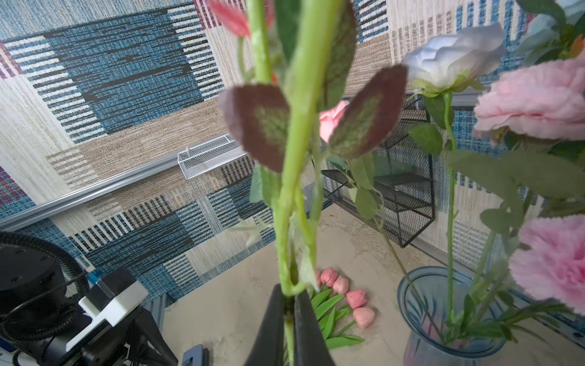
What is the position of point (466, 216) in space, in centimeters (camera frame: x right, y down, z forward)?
(40.0, 7.3, 46.3)

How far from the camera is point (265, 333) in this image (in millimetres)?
67

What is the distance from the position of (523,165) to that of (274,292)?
0.205m

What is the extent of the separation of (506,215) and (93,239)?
876mm

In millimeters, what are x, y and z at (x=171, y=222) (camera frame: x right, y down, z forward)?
(-382, 124, 665)

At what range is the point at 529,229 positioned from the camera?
14.4 centimetres

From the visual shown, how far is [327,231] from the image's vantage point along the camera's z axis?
0.733 metres

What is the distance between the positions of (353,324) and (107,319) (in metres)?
0.443

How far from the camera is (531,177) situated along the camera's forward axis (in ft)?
0.503

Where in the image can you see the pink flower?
[294, 190]

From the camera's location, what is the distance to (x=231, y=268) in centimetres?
72.6

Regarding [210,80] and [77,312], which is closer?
[77,312]

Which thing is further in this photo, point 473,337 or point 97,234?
point 97,234

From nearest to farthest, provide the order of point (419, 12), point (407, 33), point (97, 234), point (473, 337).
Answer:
1. point (473, 337)
2. point (419, 12)
3. point (407, 33)
4. point (97, 234)

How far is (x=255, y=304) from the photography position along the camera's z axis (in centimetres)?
57.8

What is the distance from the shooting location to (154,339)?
0.913 ft

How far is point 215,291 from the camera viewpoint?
65.8cm

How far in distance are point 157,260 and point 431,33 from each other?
2.981 feet
